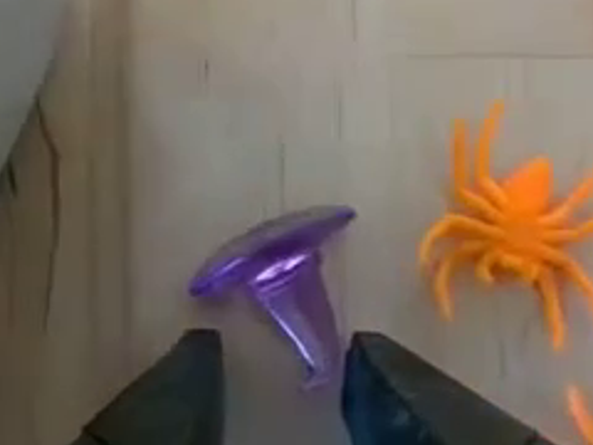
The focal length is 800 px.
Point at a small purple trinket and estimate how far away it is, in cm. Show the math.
Position in the image: (263, 263)
Edge pixels: (191, 285), (326, 296)
Apparent span = sqrt((326 - 191)^2 + (296 - 285)^2) = 135 px
Actual span ≈ 1.8 cm
Depth = focal length * actual span / apparent span = 800 * 1.8 / 135 = 10.7 cm
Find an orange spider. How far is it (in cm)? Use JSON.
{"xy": [517, 231], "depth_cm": 10.7}
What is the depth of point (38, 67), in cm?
10.5
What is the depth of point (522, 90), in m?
0.11
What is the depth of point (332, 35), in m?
0.11
